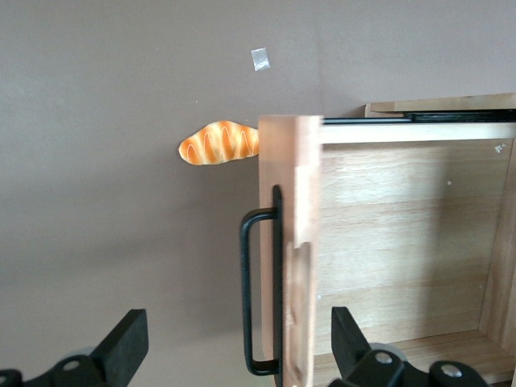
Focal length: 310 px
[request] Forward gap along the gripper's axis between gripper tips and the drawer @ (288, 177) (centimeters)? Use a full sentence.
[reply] The axial distance from the jaws to the drawer @ (288, 177) is 7.9 cm.
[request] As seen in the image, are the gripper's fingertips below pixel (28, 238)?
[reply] Yes.
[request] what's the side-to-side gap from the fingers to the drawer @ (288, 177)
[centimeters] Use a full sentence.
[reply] The horizontal offset in the image from the tool tip to the drawer @ (288, 177) is 3.3 cm right.
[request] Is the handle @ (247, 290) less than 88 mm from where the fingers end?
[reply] No.
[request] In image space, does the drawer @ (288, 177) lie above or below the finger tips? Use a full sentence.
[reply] The drawer @ (288, 177) appears above the finger tips in the picture.
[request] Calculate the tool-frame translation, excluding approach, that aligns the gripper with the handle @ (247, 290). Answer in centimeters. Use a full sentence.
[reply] The in-plane displacement from the gripper axis to the handle @ (247, 290) amounts to 0.1 cm right and 5.0 cm down.
